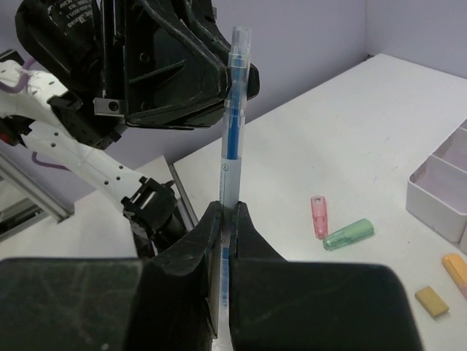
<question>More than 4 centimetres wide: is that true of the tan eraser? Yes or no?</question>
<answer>no</answer>
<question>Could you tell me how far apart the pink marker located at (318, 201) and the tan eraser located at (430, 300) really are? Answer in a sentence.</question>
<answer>Between the pink marker located at (318, 201) and the tan eraser located at (430, 300), the distance is 22.0 centimetres.</answer>
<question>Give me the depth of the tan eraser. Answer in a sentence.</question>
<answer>From the lens, the tan eraser is about 36.7 centimetres away.</answer>
